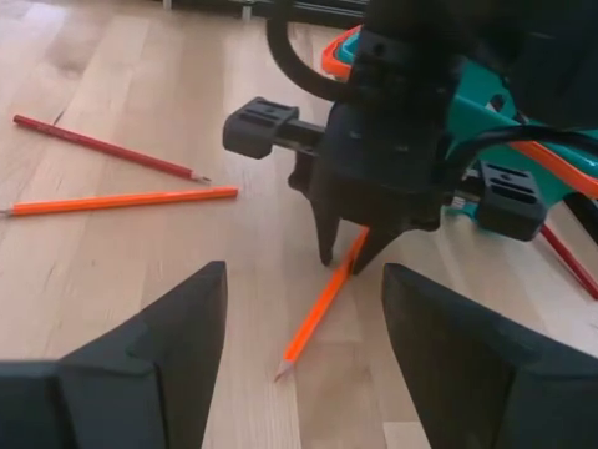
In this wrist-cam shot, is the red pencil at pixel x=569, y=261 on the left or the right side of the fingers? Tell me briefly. I'd say right.
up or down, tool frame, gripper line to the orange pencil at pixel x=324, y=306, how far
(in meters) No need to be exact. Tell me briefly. The orange pencil at pixel x=324, y=306 is 0.09 m down.
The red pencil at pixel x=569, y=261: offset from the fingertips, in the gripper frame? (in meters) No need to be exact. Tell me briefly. Go 0.24 m right, 0.09 m down and 0.20 m forward.
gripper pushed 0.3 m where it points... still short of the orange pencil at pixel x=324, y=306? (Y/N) N
